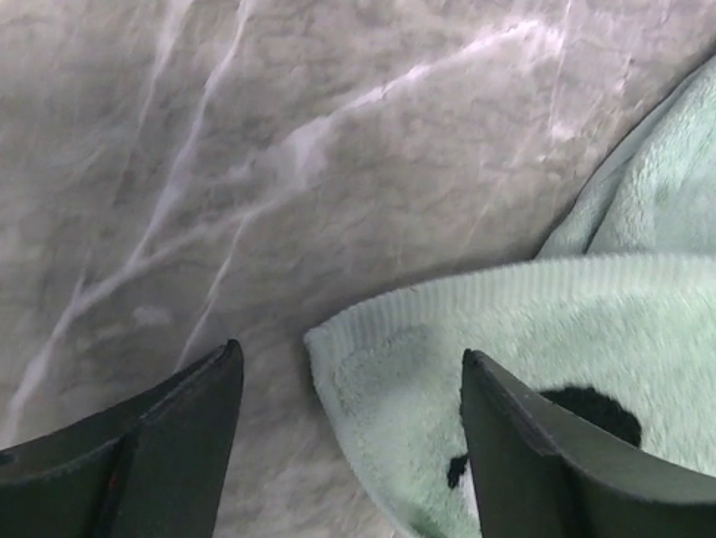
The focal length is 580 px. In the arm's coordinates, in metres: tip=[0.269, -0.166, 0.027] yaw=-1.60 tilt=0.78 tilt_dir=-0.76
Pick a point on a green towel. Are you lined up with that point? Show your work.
Green towel: pixel (607, 335)
Going straight down, the gripper lands at: (321, 339)
Error right in the image: about 0.075 m
Error up in the image: about -0.003 m
Image right, in the arm's axes = (cos(yaw), sin(yaw)) = (cos(-1.60), sin(-1.60)) = (-0.029, -1.000)
Image up, in the arm's axes = (-sin(yaw), cos(yaw)) = (1.000, -0.029)
Move = error right * image right + error up * image up = 0.075 * (-0.029, -1.000) + (-0.003) * (1.000, -0.029) = (-0.005, -0.075) m
Target = tip + move = (0.269, -0.166) + (-0.005, -0.075) = (0.264, -0.241) m
Length of the move = sqrt((-0.005)^2 + (-0.075)^2) = 0.075 m
Lined up (within 0.02 m)? 0.075 >= 0.02, so no
